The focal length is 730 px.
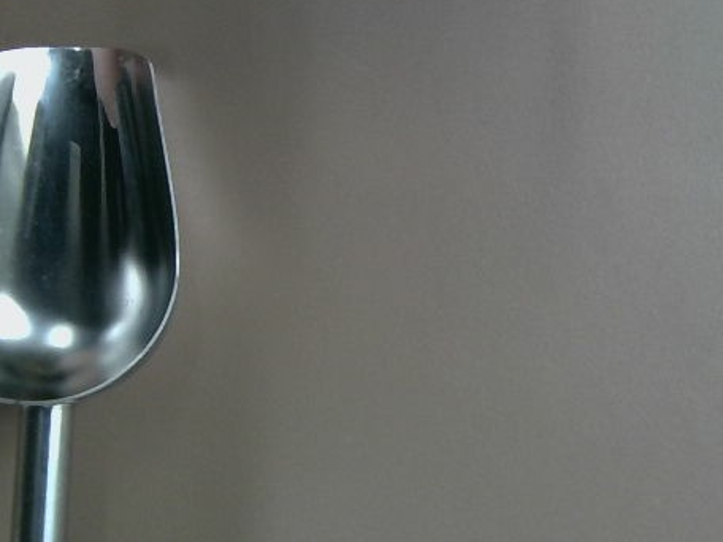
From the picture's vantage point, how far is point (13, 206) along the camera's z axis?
0.295m

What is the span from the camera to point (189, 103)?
316 mm

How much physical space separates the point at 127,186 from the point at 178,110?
42 mm

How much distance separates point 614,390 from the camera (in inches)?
12.49

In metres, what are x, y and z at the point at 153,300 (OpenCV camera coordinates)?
(-0.081, 0.011, 0.290)

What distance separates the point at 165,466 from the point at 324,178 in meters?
0.140

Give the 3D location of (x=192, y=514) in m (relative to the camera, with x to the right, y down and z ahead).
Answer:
(-0.071, 0.103, 0.317)

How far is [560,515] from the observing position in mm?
317

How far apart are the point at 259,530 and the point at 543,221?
0.180m

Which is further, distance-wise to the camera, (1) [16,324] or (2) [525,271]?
(2) [525,271]

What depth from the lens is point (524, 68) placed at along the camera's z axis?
12.45 inches

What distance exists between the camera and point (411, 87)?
316 millimetres

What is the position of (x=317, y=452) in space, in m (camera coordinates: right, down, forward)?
(-0.018, 0.078, 0.317)

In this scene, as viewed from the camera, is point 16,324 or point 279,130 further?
point 279,130

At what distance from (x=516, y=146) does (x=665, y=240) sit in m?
0.078

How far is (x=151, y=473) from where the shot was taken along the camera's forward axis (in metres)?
0.317

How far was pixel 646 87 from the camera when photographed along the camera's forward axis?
1.038ft

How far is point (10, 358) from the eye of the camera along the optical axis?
11.20 inches

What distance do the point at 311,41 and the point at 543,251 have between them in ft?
0.444

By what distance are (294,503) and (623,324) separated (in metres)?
0.162

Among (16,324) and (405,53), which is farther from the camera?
(405,53)
